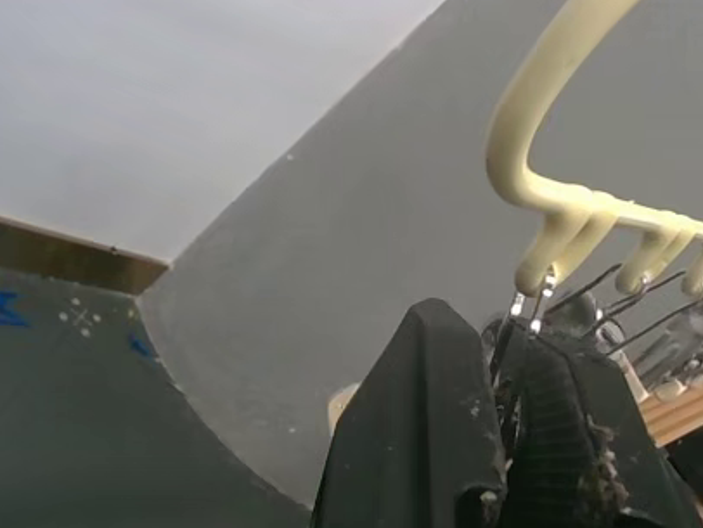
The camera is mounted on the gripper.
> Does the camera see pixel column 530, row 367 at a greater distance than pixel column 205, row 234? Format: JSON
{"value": false}
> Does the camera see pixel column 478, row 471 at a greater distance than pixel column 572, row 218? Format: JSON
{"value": false}
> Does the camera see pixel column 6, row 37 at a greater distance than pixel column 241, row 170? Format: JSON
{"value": false}
